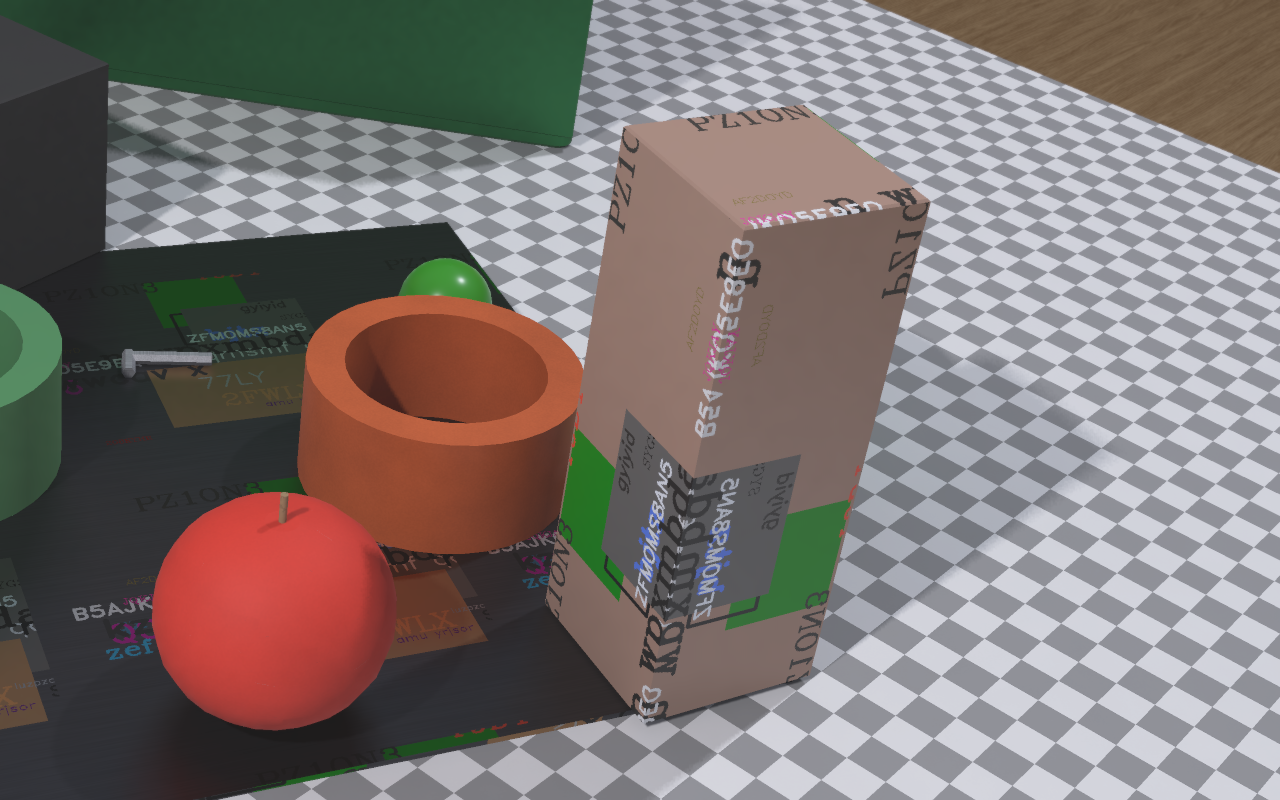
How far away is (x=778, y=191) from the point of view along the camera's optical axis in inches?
24.34

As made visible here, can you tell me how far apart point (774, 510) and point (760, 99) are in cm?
52.4

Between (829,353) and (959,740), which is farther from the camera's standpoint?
(959,740)

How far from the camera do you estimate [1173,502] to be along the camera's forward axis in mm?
867

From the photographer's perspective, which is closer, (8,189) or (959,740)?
(959,740)

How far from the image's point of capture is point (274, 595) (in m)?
0.625

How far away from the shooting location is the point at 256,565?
0.628 m

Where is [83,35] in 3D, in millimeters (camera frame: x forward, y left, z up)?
(1029, 276, 181)

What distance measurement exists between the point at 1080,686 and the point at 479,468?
0.759 ft

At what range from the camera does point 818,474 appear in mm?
672

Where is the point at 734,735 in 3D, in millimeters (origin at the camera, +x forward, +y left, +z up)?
(701, -32, -113)

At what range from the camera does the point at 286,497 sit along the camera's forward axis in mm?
636

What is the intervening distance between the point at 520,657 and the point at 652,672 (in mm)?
55

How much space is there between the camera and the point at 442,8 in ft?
3.311

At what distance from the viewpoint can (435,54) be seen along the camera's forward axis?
1026 millimetres

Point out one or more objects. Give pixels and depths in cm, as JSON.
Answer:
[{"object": "hex key", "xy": [161, 359], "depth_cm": 83.1}, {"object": "box", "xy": [727, 400], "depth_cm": 63.0}]

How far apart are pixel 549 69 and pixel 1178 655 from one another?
0.437 metres

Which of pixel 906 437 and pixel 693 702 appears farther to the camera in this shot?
pixel 906 437
